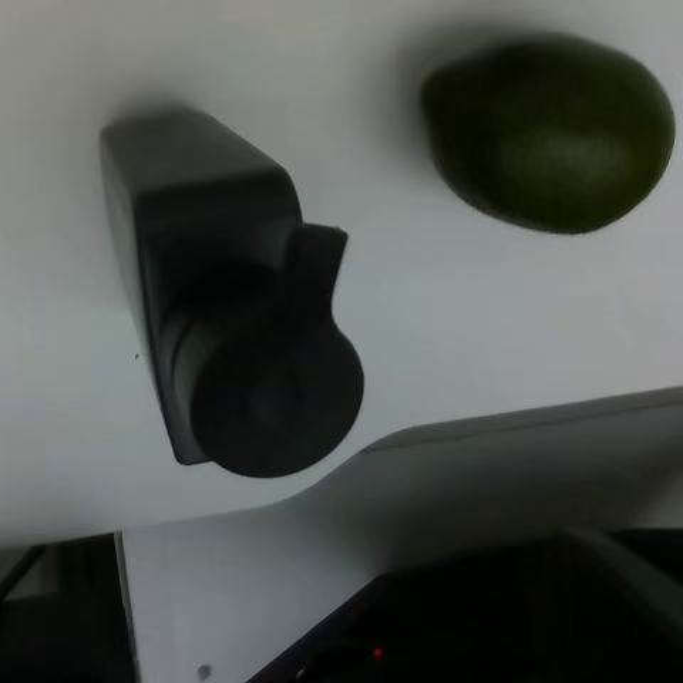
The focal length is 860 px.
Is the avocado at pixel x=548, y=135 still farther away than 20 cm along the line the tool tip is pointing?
no
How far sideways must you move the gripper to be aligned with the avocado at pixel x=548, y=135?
right 8.6 cm
